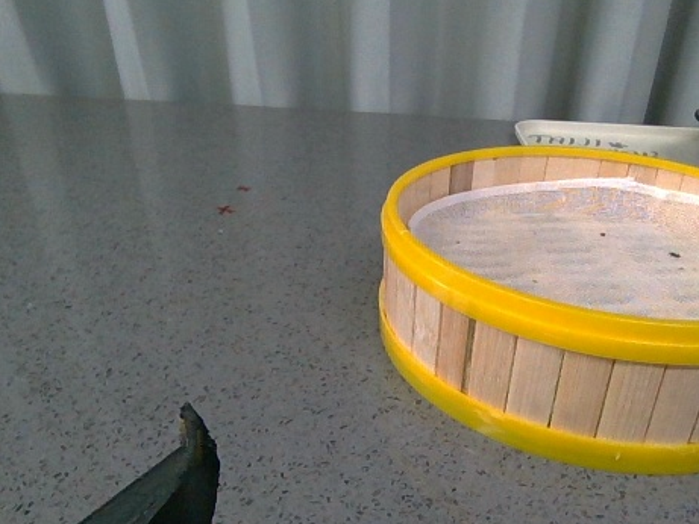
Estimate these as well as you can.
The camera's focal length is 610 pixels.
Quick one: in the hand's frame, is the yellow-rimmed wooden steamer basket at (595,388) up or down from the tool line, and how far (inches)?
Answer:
2.2 in down
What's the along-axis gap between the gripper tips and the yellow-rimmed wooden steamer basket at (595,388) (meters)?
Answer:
approximately 0.100 m
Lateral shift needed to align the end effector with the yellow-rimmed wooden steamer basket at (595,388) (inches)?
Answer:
2.3 in to the right
